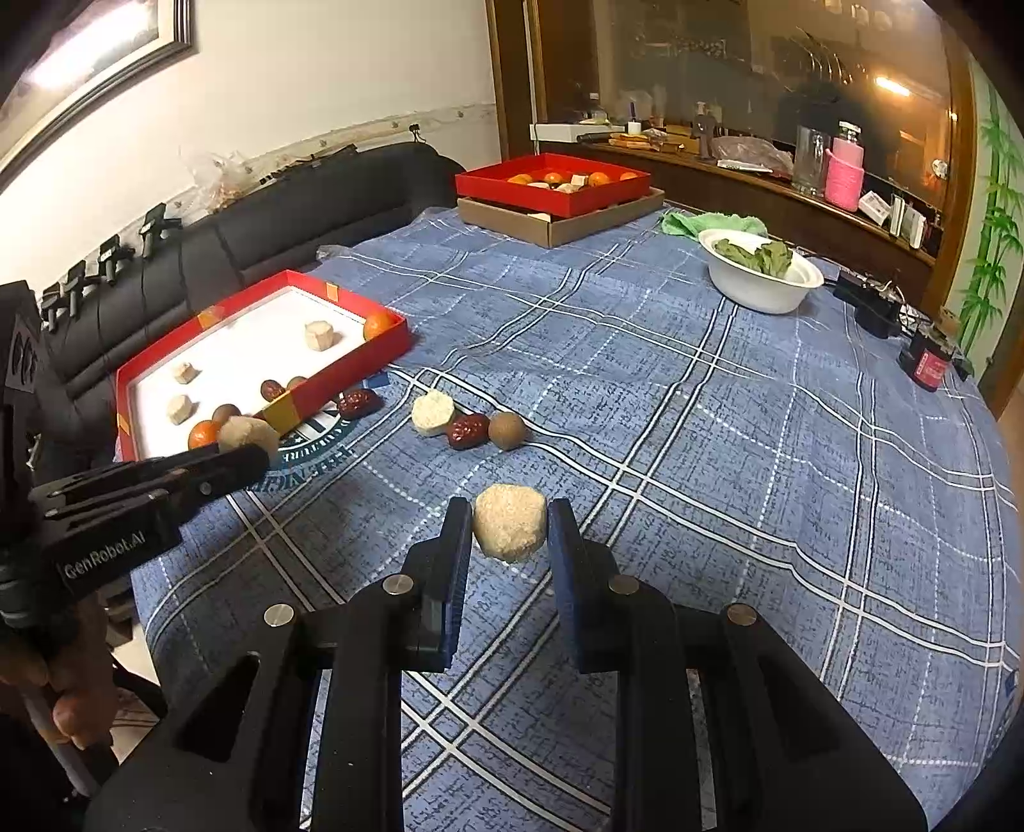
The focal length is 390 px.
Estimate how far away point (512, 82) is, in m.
1.07
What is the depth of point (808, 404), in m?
0.24
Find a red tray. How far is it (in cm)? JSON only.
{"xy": [485, 183], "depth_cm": 51.5}
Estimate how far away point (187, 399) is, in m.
0.26
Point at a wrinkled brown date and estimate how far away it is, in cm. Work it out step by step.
Location: (467, 431)
Endpoints: (447, 436), (488, 426)
Size in pixels = √((488 - 447)² + (436 - 426)²) = 42 px
Actual size ≈ 2.5 cm
Distance = focal length × actual size / size in pixels = 390 × 2.5 / 42 = 23.2 cm
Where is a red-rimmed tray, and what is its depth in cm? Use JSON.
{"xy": [243, 342], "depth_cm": 34.6}
